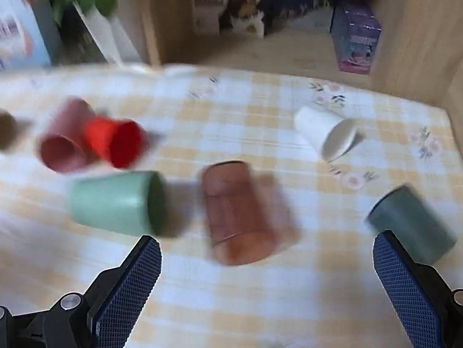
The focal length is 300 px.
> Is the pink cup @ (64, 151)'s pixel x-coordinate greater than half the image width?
no
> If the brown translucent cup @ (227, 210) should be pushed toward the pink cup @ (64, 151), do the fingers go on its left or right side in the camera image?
right
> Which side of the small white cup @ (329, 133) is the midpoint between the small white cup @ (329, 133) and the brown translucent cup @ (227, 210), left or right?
left
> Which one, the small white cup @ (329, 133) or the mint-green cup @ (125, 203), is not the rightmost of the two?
the mint-green cup
